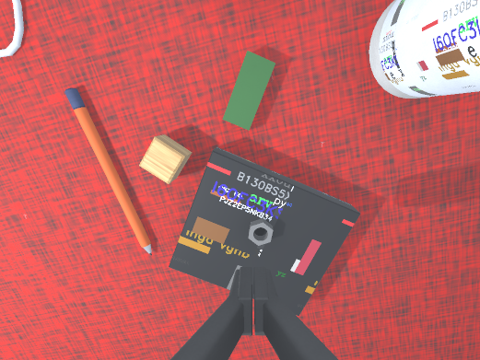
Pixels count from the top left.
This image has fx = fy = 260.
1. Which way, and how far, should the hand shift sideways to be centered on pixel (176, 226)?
Roughly 2.5 inches to the left for pixel (176, 226).
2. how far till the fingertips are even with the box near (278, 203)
I'd say 2.7 inches.
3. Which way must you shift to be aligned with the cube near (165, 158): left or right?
I'm going with left.
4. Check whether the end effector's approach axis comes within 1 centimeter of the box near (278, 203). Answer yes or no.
no
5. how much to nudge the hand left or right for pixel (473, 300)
That's 7.7 inches to the right.
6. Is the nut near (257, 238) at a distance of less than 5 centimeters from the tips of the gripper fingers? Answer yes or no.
no
